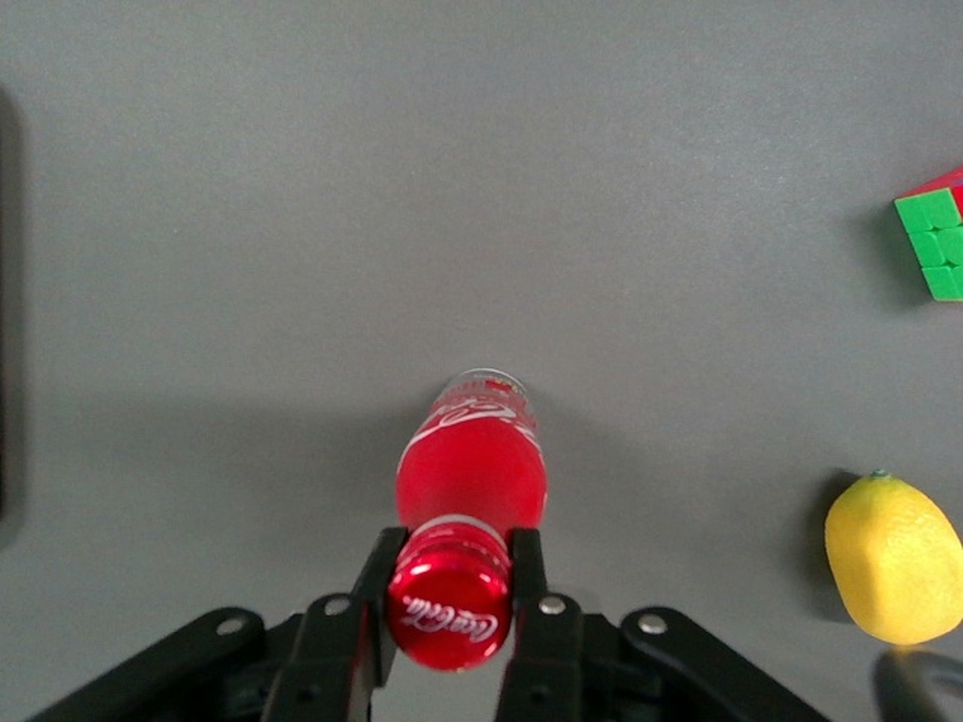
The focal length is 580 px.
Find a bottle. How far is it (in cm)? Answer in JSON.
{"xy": [473, 482], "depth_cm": 17.6}
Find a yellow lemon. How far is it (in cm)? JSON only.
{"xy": [894, 549], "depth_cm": 26.7}
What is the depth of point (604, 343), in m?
0.302
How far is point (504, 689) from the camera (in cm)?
7.8
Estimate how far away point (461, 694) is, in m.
0.326
